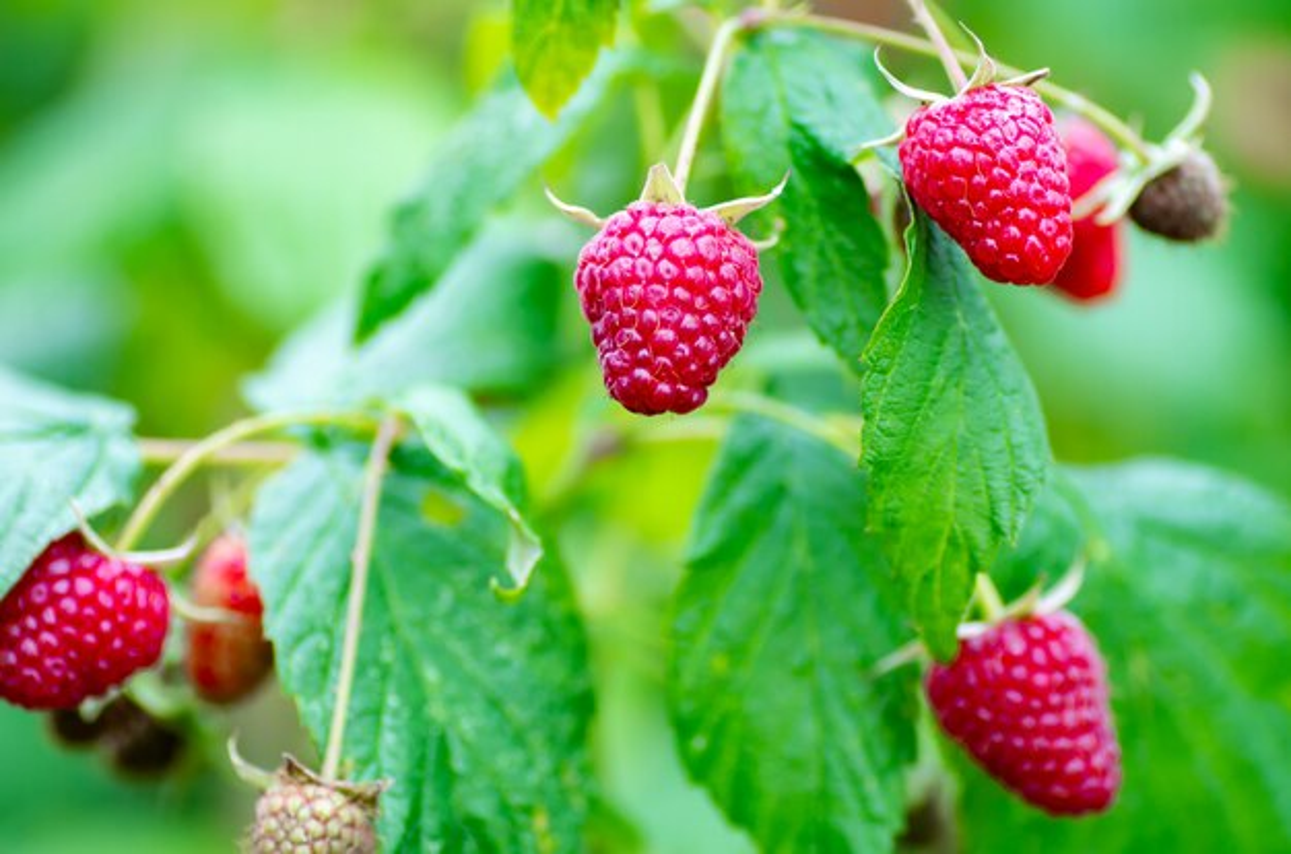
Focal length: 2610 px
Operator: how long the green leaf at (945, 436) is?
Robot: 0.047 meters.
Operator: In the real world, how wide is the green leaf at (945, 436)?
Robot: 0.019 meters.
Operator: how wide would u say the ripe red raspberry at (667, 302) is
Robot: 0.021 meters.
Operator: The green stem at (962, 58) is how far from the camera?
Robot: 0.291 meters.
